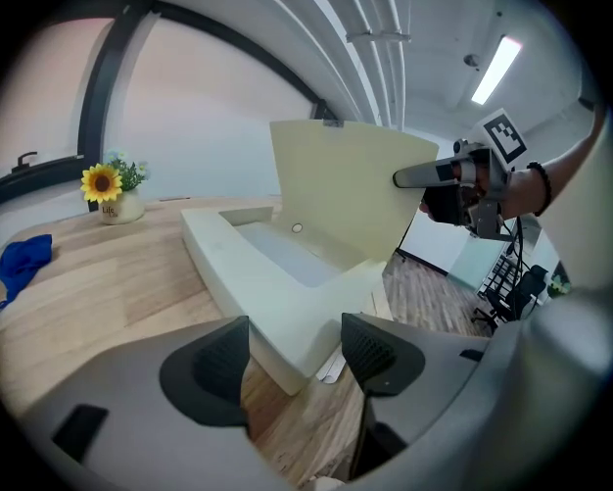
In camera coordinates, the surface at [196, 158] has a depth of 67.0 cm.
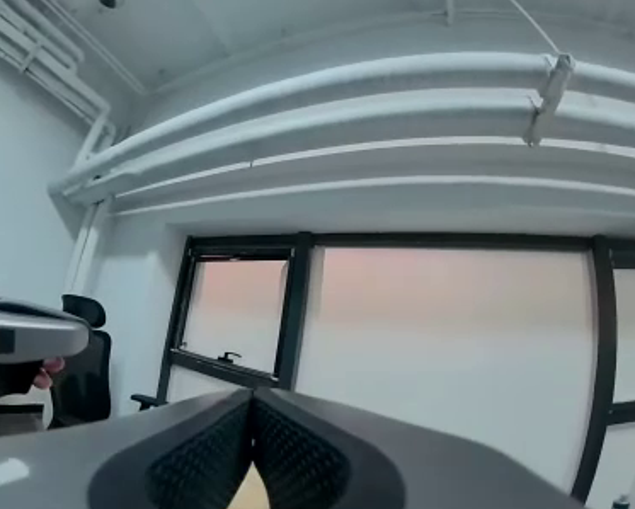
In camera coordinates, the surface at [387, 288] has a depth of 137.4 cm.
